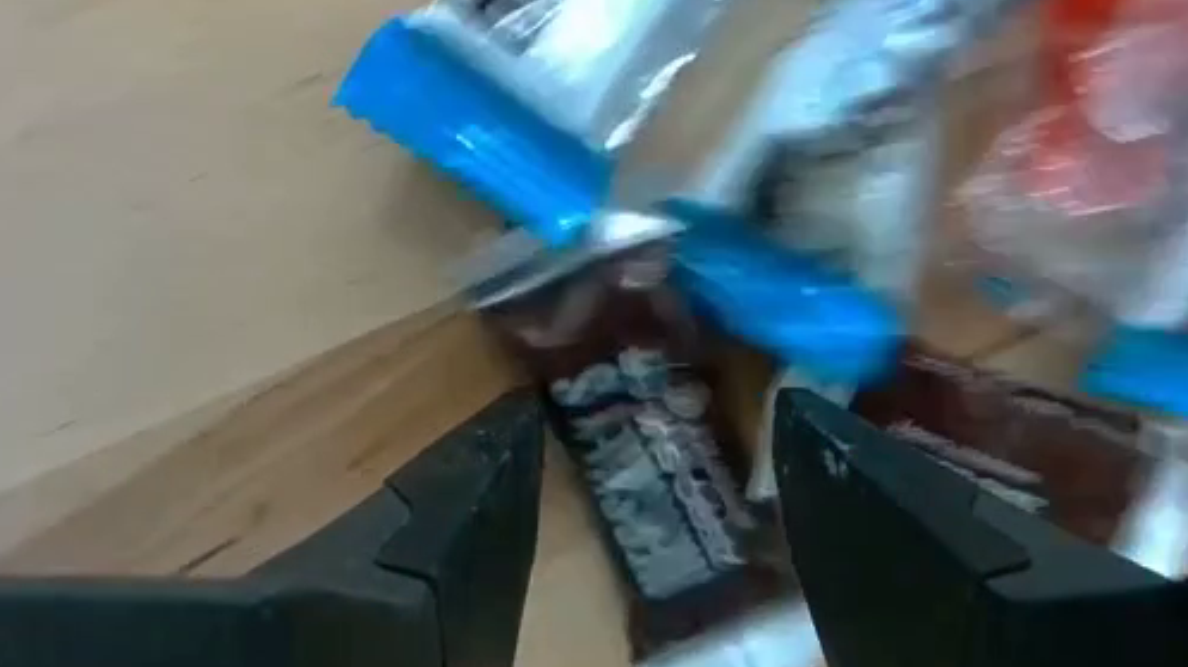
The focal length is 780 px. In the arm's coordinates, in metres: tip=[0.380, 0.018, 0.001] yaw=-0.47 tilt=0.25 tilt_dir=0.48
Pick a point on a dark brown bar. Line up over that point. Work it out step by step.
Dark brown bar: pixel (651, 491)
Where the gripper would land: (667, 428)
Error right in the image ~ -0.003 m
Error up in the image ~ -0.007 m
Image right, in the arm's axes = (cos(yaw), sin(yaw)) = (cos(-0.47), sin(-0.47)) = (0.892, -0.453)
Image up, in the arm's axes = (-sin(yaw), cos(yaw)) = (0.453, 0.892)
Move = error right * image right + error up * image up = -0.003 * (0.892, -0.453) + (-0.007) * (0.453, 0.892) = (-0.006, -0.005) m
New position = tip + move = (0.380, 0.018) + (-0.006, -0.005) = (0.374, 0.013) m
Length of the move = sqrt((-0.006)**2 + (-0.005)**2) = 0.008 m
Lined up already (within 0.02 m)? 0.008 < 0.02, so yes
